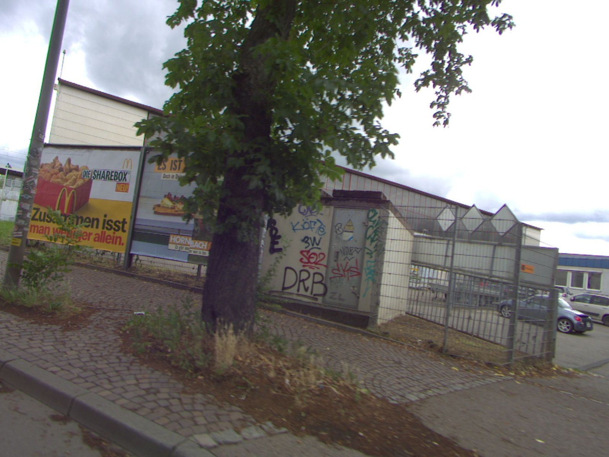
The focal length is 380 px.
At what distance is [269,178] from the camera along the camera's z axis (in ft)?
12.4

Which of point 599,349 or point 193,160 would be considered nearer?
point 193,160

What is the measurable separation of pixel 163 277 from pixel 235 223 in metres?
5.91

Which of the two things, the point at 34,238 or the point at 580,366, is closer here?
the point at 580,366

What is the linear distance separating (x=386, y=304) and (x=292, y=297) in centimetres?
210

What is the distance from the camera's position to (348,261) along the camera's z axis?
803 centimetres

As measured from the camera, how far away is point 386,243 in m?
7.64

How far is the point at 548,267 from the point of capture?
754cm

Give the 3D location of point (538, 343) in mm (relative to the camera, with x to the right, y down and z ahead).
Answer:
(4355, 2065, 7056)

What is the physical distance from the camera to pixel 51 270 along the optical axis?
5.42 metres

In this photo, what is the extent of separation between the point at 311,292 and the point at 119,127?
21.3 meters

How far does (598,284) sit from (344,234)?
128 feet

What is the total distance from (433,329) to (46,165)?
36.2 ft

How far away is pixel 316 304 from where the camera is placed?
795 cm

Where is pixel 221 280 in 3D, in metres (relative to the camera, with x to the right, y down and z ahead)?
(-0.89, 0.54, 3.98)

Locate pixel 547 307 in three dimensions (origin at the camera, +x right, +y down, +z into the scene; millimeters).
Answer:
(4636, 1448, 7273)

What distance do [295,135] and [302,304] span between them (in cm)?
435

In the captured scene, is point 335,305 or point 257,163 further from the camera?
point 335,305

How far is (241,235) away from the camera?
3.74m

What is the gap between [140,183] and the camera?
9.37 metres

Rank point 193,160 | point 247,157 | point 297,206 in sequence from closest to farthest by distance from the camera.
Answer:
1. point 193,160
2. point 247,157
3. point 297,206

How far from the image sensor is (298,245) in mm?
8491

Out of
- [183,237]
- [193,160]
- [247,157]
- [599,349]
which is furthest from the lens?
[599,349]
